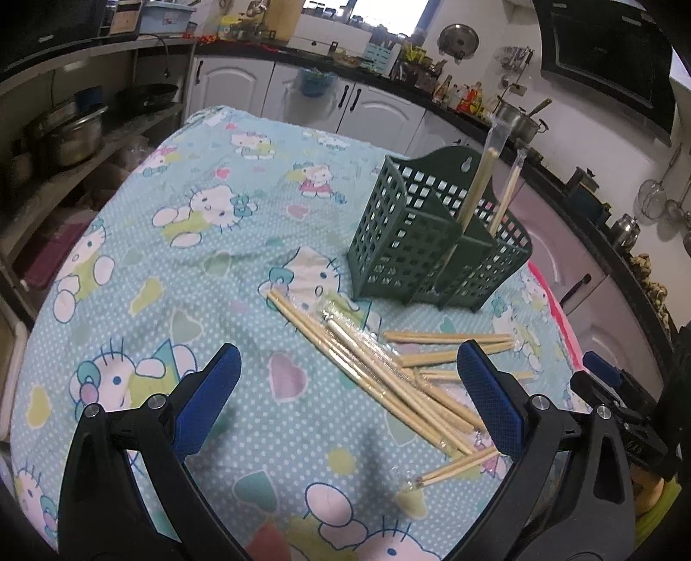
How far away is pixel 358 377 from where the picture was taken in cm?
19.9

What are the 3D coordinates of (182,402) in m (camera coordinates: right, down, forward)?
(-0.051, 0.040, 0.065)

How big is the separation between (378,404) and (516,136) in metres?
1.32

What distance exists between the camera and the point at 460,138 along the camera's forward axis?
3.142ft

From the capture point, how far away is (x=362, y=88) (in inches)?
43.23

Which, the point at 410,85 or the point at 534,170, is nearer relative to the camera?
the point at 534,170

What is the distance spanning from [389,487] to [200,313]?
197mm

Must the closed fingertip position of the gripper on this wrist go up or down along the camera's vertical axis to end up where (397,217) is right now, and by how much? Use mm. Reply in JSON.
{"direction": "up", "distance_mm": 79}

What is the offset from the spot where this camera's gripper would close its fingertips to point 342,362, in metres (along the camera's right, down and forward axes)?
(-0.002, 0.035, 0.073)

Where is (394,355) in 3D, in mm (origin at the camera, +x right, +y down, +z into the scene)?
(44, 71, 224)

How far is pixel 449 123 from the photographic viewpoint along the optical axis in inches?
40.39

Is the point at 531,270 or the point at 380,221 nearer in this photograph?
the point at 380,221

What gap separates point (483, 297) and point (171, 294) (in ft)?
1.11

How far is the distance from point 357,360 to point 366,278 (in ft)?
0.25

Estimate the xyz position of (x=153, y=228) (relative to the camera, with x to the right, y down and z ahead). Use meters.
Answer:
(-0.203, -0.049, 0.227)

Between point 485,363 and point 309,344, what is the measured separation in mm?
148

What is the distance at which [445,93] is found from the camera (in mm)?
1443

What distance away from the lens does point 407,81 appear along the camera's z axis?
1409mm

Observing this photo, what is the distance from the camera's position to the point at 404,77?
139.7 cm

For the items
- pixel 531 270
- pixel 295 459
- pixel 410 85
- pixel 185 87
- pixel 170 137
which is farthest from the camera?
pixel 410 85

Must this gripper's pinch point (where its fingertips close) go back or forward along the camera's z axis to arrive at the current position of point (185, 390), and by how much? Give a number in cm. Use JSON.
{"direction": "back", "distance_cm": 5.9}

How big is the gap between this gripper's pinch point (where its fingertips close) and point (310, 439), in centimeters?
8.5

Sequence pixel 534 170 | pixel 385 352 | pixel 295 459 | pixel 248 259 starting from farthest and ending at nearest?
1. pixel 534 170
2. pixel 248 259
3. pixel 385 352
4. pixel 295 459

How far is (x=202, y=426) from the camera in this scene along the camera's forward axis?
2.80 inches

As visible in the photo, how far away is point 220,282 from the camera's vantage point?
0.711 feet

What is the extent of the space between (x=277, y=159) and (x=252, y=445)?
41.6 cm

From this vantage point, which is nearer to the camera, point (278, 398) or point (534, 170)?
point (278, 398)
